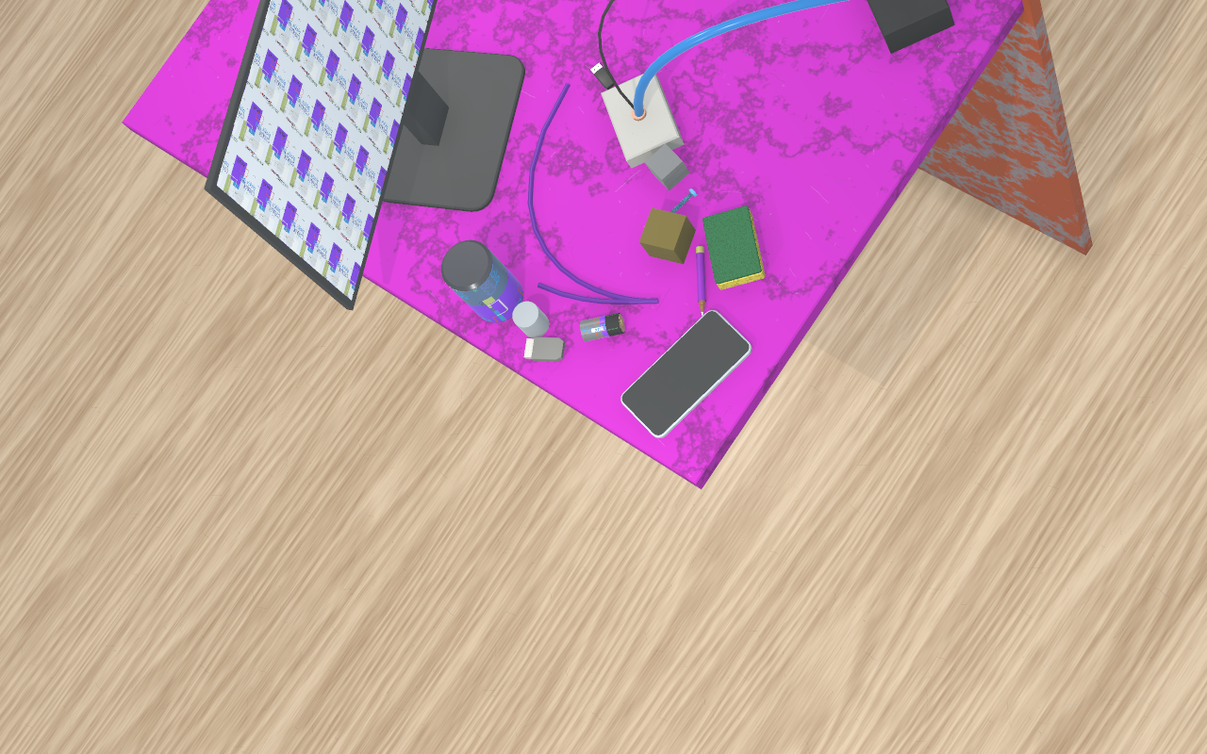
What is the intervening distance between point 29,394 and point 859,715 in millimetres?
1647

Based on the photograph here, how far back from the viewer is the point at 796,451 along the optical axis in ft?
10.898

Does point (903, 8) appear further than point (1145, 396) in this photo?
No

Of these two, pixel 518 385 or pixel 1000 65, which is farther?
pixel 518 385

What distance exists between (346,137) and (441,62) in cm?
33.8

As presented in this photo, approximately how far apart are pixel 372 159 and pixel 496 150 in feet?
0.716

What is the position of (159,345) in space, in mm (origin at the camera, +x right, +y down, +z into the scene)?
(-801, -57, 3742)

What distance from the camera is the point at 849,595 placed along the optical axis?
322.3cm

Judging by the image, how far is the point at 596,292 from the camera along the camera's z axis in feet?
8.409

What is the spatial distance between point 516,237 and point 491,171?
98 mm

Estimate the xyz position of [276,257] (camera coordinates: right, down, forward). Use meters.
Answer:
(-0.588, -0.215, 3.727)

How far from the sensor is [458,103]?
8.863 ft

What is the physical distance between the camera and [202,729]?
3478 mm

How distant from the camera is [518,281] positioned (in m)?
2.589

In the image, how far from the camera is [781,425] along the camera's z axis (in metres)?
3.343

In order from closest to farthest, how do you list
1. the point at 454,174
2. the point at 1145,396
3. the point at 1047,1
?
the point at 454,174
the point at 1145,396
the point at 1047,1

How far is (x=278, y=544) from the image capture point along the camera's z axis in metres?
3.545
